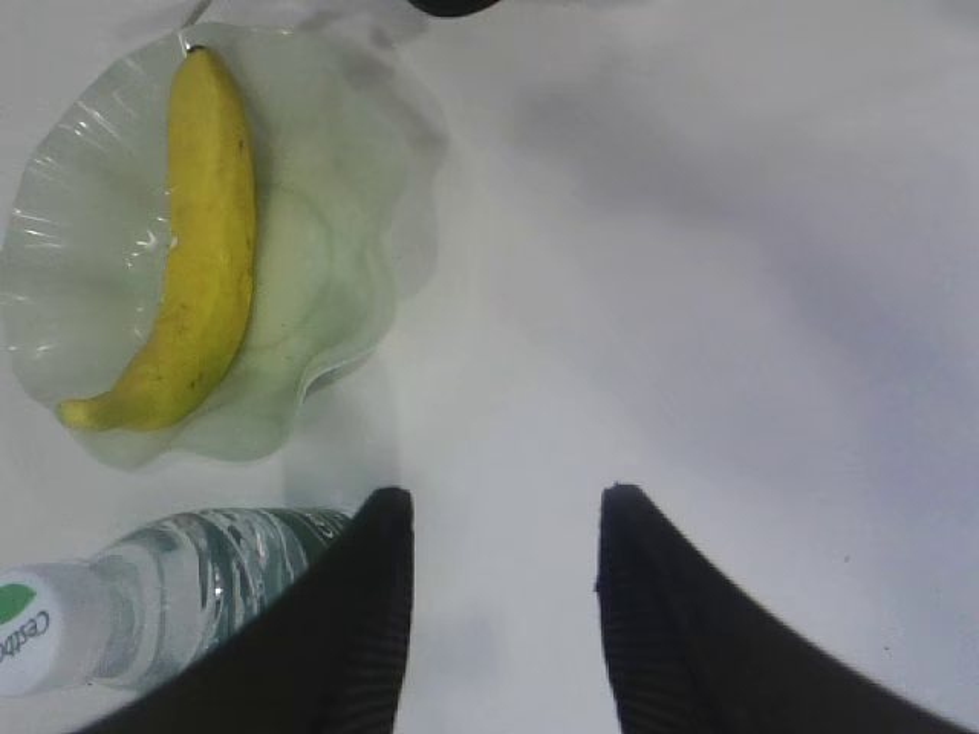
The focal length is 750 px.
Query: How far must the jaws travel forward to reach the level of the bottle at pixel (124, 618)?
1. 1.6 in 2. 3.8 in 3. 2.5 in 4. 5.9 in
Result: 3
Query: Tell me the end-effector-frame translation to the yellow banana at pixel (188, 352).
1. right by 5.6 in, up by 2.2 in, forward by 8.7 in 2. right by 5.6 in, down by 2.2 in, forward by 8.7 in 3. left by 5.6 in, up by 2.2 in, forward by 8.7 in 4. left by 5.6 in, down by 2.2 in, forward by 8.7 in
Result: 4
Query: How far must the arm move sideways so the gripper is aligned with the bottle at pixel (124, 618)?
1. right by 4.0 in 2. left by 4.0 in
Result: 2
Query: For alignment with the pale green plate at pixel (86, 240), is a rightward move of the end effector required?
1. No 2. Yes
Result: 1
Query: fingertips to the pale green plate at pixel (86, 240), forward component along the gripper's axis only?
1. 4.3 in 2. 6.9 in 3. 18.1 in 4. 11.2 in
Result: 4
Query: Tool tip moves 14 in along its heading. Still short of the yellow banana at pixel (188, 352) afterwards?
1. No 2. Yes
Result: 1
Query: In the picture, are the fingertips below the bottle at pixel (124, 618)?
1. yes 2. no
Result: 2
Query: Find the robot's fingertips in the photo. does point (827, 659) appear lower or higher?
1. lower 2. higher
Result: 1
